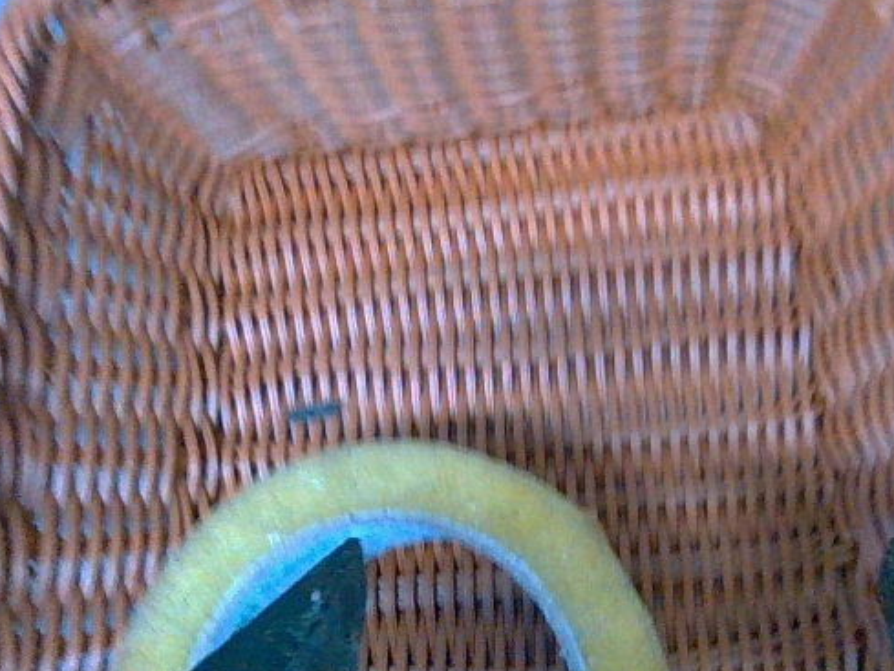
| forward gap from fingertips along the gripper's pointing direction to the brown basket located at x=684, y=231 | 12.8 centimeters. |
